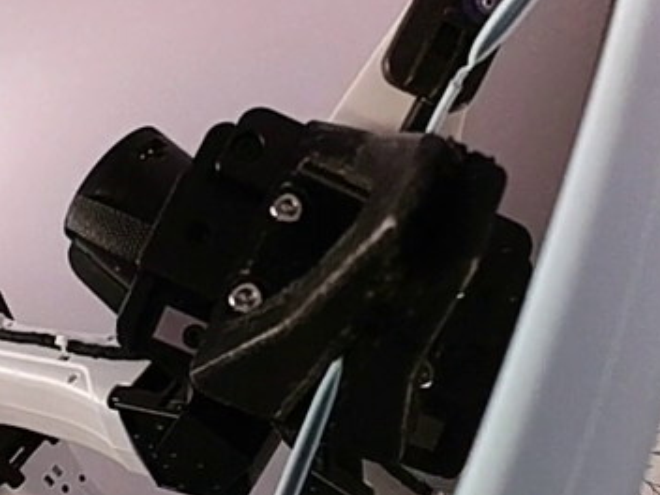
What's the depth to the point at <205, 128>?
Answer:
about 66.1 cm
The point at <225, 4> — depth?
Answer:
about 64.6 cm
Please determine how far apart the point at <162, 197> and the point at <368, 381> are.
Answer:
about 14.2 cm
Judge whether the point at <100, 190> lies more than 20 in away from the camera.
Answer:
no
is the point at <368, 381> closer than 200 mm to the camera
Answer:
yes
